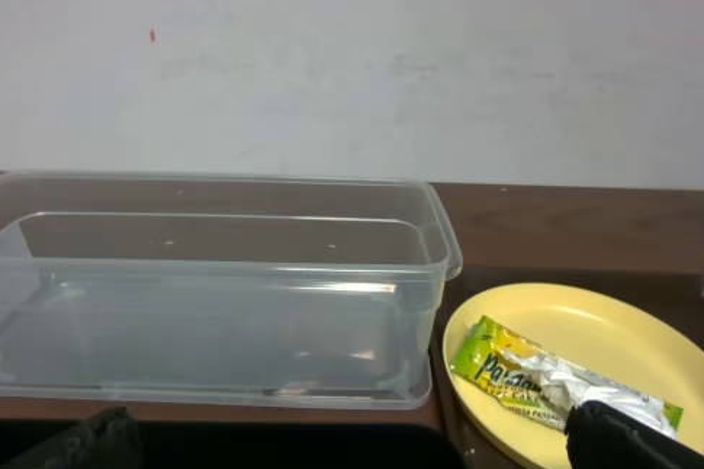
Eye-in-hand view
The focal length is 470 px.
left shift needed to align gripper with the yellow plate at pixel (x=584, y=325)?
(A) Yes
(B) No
(B) No
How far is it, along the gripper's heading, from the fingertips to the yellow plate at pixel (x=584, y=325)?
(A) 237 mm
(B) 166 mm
(A) 237 mm
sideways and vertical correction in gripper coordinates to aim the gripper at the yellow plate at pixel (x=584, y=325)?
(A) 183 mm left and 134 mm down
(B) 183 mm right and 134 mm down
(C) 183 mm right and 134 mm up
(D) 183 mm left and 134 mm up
(B) 183 mm right and 134 mm down
